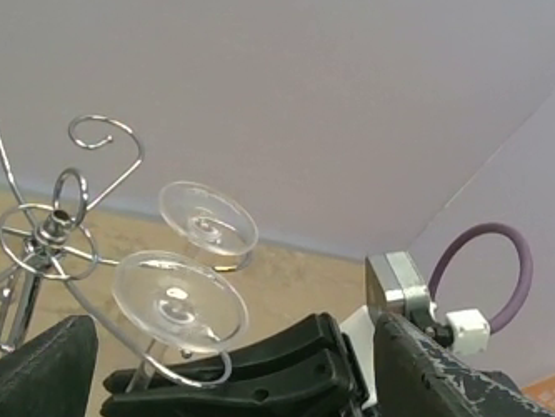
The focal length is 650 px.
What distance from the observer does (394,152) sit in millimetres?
1044

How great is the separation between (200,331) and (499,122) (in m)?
0.873

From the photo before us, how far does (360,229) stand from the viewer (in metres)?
1.162

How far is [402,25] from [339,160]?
0.237 meters

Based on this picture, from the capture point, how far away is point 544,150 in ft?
3.441

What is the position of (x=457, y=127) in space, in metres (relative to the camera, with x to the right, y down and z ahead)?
(0.290, -0.130, 1.050)

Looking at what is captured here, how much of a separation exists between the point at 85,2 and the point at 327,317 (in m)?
0.519

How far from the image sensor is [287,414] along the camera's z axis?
327 millimetres

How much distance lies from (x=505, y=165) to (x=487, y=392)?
3.515ft

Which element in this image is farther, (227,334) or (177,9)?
(177,9)

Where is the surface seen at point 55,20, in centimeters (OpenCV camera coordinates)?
(-25.0, -21.1, 72.7)

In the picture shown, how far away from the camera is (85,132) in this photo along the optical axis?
0.842 meters

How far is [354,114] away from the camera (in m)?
0.961

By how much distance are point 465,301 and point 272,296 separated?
1.175 feet

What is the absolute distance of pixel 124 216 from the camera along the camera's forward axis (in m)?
0.919

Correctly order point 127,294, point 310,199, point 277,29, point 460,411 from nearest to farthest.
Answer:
point 460,411 → point 127,294 → point 277,29 → point 310,199

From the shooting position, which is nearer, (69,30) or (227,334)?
(227,334)

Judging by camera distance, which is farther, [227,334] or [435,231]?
[435,231]

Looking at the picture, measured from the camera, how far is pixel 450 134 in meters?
1.055

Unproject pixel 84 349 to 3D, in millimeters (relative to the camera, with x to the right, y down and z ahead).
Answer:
(-41, 30, 135)

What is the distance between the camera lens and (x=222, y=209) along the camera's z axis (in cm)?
43.1

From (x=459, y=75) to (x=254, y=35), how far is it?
13.24 inches

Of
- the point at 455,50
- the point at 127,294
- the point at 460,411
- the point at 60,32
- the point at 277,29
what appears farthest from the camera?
the point at 455,50
